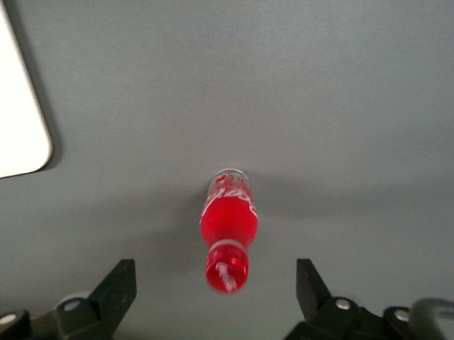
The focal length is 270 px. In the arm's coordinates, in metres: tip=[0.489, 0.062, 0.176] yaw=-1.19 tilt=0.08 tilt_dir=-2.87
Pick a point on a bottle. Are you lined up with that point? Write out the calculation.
Bottle: at (228, 219)
Where the gripper would land: (215, 249)
Error right in the picture ≈ 0.008 m
Error up in the picture ≈ 0.004 m
Picture right, in the arm's axes = (cos(yaw), sin(yaw)) = (cos(-1.19), sin(-1.19)) = (0.372, -0.928)
Picture up, in the arm's axes = (-sin(yaw), cos(yaw)) = (0.928, 0.372)
Move = error right × picture right + error up × picture up = 0.008 × (0.372, -0.928) + 0.004 × (0.928, 0.372) = (0.007, -0.006) m
Target = tip + move = (0.489, 0.062) + (0.007, -0.006) = (0.496, 0.056) m
Distance to move = √(0.007² + (-0.006)²) = 0.009 m
Lined up (within 0.02 m)? 0.009 < 0.02, so yes
